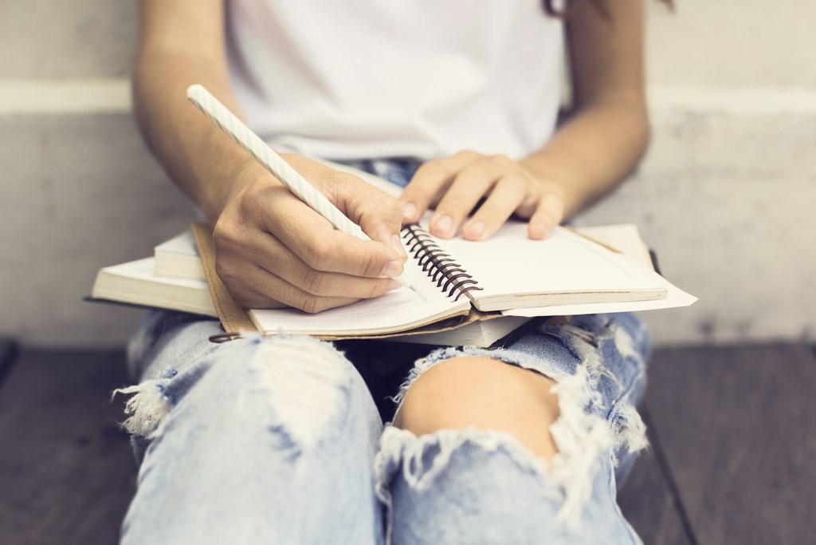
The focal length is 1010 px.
So how long's the spiral notebook located at column 480, row 282? Use inches. Tell me briefly. -> Somewhere around 9.5in.
How far is the spiral notebook located at column 480, row 282 from me, looking through this camera? Use inches. Tell me briefly. -> 23.1in from the camera.
Calculate the distance from the striped pen located at column 275, row 165 to the spiral notebook located at column 480, row 282. Use inches. Tell me briefly. -> I'd say 5.3in.
